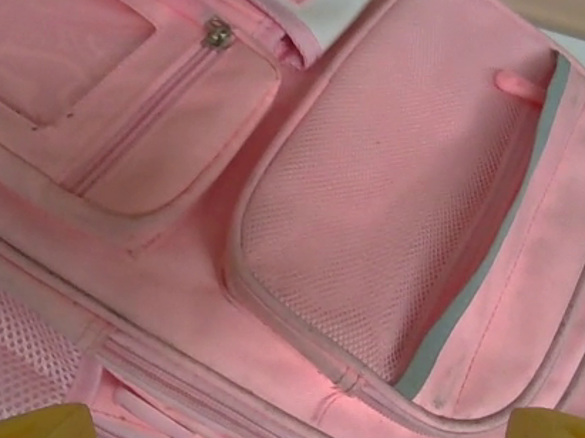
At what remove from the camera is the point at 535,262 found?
9.78 inches

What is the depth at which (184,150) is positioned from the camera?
0.217 metres

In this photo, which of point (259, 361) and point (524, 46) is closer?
point (259, 361)

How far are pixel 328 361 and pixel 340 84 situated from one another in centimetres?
12.2

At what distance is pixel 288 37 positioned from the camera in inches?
10.29

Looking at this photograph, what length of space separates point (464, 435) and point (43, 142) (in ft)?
0.618

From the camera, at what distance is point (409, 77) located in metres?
0.271

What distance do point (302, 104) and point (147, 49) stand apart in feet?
0.231

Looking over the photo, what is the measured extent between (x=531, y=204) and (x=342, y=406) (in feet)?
0.414

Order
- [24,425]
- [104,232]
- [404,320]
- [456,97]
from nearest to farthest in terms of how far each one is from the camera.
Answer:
[24,425] < [104,232] < [404,320] < [456,97]

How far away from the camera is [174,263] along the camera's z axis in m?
0.199

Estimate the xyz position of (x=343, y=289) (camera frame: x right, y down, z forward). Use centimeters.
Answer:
(1.9, 2.6, 21.1)

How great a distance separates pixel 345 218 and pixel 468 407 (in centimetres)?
8.7

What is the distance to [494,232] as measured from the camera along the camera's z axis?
9.50 inches

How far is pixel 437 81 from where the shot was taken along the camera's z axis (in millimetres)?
281

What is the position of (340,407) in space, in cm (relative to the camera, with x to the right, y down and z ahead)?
(1.7, 6.8, 20.2)

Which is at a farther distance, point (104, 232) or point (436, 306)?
point (436, 306)

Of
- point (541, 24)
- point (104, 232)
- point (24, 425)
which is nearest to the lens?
point (24, 425)

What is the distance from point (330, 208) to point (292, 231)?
0.069 feet

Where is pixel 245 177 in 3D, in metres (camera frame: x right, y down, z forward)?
(-0.018, -0.016, 0.222)

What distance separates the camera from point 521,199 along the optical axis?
0.249 metres

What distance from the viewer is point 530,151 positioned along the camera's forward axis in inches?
10.48

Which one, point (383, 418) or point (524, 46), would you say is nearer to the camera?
point (383, 418)
